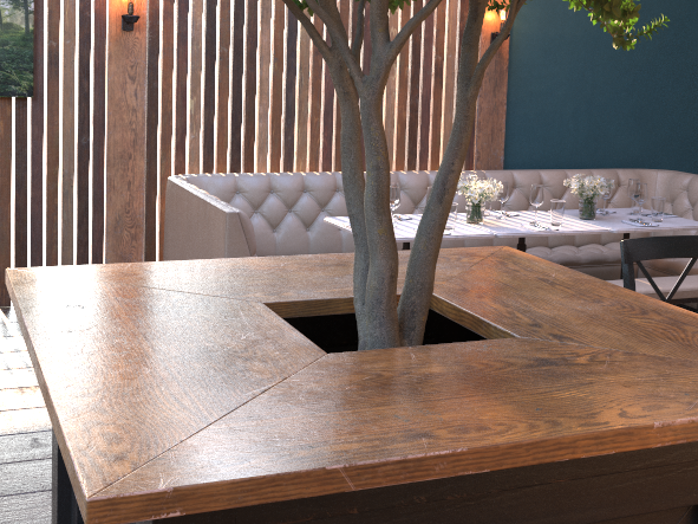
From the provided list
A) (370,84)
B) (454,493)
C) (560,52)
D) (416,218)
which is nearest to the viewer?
(454,493)

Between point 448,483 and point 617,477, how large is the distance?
43 centimetres

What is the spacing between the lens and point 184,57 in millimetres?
6945

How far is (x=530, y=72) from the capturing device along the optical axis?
7.99m

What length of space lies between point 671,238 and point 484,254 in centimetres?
90

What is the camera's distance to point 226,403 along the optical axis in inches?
82.9

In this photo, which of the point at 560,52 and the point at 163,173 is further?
the point at 560,52

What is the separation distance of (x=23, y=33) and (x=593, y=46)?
4.33 meters

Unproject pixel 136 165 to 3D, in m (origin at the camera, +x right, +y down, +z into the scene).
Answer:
(-1.41, -0.65, 6.96)

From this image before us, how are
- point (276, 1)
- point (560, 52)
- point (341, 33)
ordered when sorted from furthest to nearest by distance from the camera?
1. point (560, 52)
2. point (276, 1)
3. point (341, 33)

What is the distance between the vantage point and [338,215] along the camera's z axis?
7269 millimetres

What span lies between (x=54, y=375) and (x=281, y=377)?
0.47m

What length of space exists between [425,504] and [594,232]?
456 cm

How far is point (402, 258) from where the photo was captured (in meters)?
3.62

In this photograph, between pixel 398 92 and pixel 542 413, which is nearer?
pixel 542 413

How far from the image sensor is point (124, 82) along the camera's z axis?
22.4 feet

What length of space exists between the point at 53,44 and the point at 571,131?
401 centimetres

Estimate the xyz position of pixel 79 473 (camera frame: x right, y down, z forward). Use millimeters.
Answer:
(-435, 339, 1755)

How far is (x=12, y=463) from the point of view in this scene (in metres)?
4.38

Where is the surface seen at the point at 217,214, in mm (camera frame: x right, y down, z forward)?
(-697, -255, 5599)

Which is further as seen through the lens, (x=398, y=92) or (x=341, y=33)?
(x=398, y=92)

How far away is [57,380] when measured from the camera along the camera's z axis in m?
2.22

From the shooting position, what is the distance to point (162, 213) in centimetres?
710
